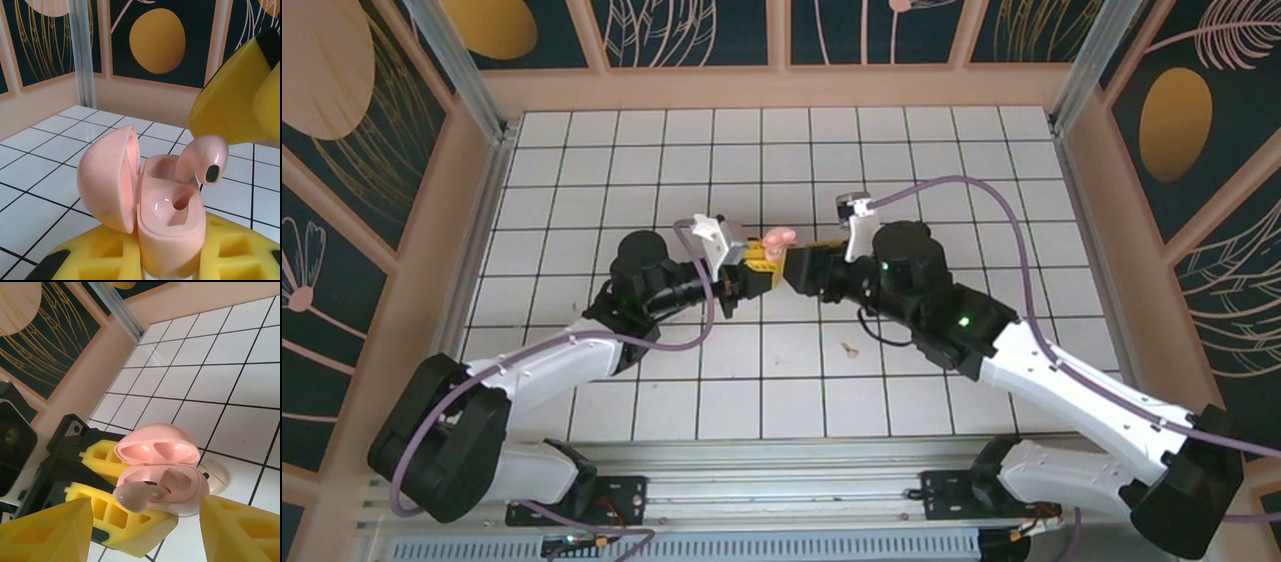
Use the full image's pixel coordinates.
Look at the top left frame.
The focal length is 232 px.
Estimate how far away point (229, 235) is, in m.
0.070
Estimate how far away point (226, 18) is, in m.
0.594
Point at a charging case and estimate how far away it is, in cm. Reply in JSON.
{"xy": [166, 233], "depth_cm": 6.1}
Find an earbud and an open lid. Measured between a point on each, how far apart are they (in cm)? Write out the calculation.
Earbud: at (202, 160), depth ≈ 7.3 cm
Open lid: at (109, 175), depth ≈ 6.1 cm
Difference in the image plane ≈ 2.7 cm
Depth difference = 7.3 − 6.1 = 1.2 cm
Total distance = √(difference in the image plane² + depth difference²) = √(2.7² + 1.2²) = 3.0 cm
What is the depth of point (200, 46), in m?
0.645
